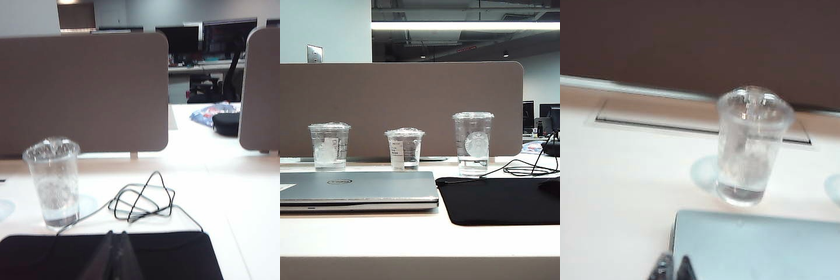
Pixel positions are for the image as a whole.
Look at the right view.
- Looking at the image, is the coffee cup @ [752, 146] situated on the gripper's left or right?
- right
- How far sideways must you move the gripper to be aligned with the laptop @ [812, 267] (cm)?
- 10.5 cm right
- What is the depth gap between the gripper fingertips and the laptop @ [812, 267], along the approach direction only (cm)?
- approximately 18.6 cm
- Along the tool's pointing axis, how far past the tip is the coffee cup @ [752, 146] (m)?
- approximately 0.294 m
